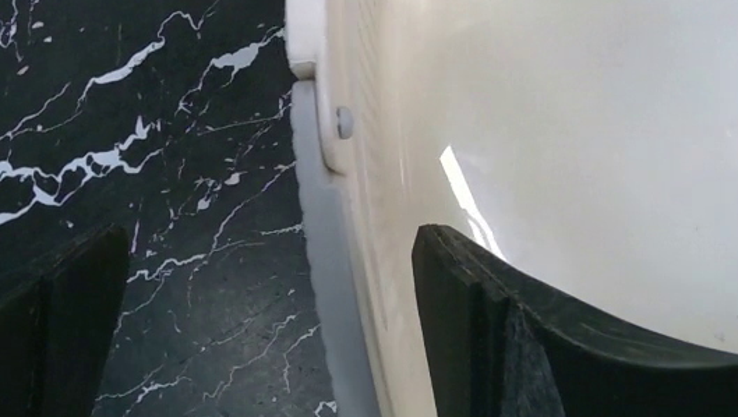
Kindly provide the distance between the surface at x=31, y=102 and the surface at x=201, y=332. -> 17.1 centimeters.
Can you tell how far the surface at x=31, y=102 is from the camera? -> 33.8 centimeters.
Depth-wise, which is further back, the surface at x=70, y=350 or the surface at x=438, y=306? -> The surface at x=438, y=306.
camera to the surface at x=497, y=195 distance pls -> 32.7 centimeters.
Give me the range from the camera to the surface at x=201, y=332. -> 33.5 centimeters.
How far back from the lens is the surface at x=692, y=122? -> 31.8 centimeters.
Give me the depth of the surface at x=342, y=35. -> 14.4 centimeters.
